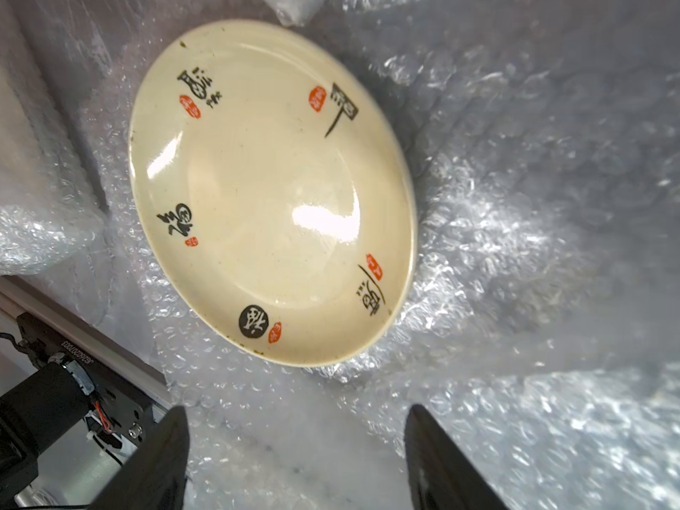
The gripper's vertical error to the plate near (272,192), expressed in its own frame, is 2.1 centimetres up.
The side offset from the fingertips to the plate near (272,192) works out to 1.4 centimetres to the left.
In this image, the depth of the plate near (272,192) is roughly 17.7 centimetres.
